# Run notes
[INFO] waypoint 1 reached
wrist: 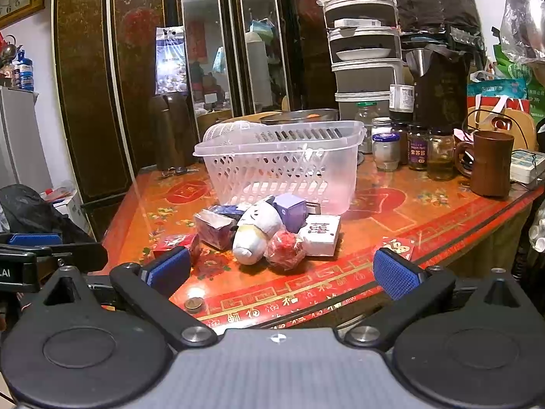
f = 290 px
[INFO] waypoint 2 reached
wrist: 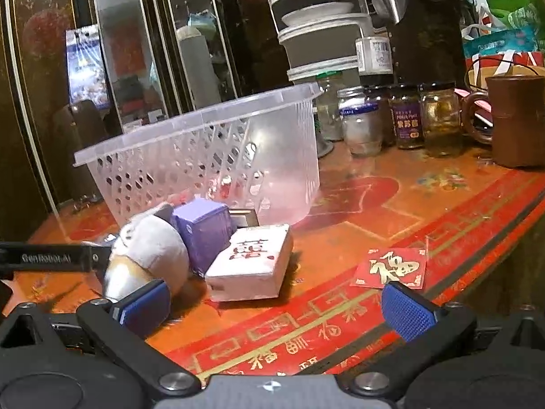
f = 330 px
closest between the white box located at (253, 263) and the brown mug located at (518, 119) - the white box
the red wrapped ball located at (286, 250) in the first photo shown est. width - 44 mm
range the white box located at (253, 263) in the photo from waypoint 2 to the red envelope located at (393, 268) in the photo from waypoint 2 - 99 mm
